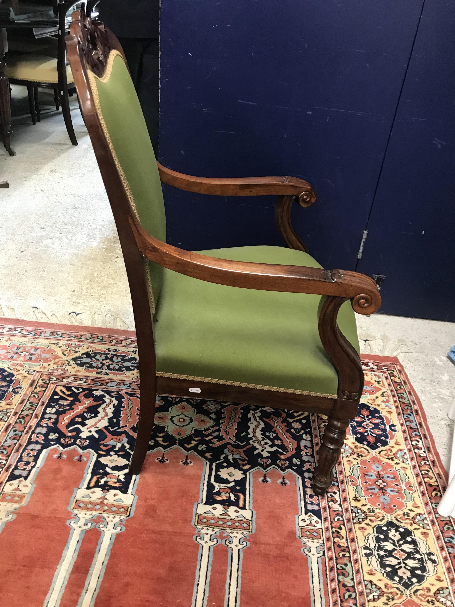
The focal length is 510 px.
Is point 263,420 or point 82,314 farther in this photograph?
point 82,314

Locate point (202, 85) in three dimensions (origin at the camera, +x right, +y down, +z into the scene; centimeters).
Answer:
(-9, -75, 176)

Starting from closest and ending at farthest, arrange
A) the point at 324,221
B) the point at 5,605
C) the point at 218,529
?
the point at 5,605 → the point at 218,529 → the point at 324,221

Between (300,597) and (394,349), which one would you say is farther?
(394,349)

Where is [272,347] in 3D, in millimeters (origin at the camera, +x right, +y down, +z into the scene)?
(108, 106, 1230)

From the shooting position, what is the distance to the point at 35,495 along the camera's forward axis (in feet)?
4.42

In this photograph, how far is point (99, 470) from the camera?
144 cm

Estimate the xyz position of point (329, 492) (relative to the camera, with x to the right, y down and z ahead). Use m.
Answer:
(0.29, 0.54, 1.45)

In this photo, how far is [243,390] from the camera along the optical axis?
4.15 ft

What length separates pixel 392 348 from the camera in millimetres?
2037

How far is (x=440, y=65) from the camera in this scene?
1703 millimetres

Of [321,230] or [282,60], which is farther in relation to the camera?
[321,230]

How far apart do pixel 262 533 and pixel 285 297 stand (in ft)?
2.03

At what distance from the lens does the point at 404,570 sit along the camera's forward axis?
1.27 m

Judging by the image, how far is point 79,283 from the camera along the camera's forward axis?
223cm

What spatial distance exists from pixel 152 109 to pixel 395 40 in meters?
1.12

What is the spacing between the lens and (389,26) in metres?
1.64

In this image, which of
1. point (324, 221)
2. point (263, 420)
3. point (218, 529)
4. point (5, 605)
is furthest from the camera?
point (324, 221)

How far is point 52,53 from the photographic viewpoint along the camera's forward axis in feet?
11.5

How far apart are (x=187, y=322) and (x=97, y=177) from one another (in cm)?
224

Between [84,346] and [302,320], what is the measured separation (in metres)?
0.92

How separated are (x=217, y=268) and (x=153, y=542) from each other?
71 cm

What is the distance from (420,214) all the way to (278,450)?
1.09m
